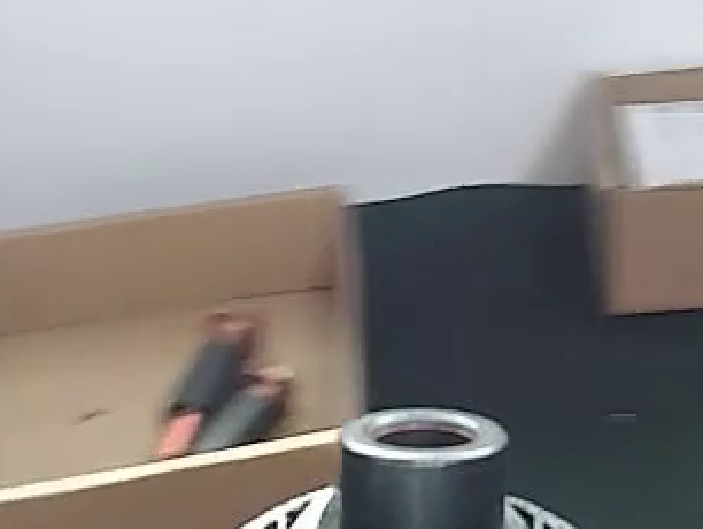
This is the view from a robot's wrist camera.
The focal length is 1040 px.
* **far object pixel (685,187) vs pixel (157,300):** pixel (157,300)
* **camera range to pixel (33,265) (centimeters):** 41.3
* **pixel (207,88) range from camera (centimeters):** 46.4
* **true distance pixel (150,109) to pixel (685,187) (centimeters):** 23.8
* **lens-to-pixel (150,109) distance (centimeters):** 47.0
* **nearer of pixel (559,484) and pixel (479,290):** pixel (559,484)
* **true distance pixel (479,290) to pixel (207,88) (centimeters):** 15.2
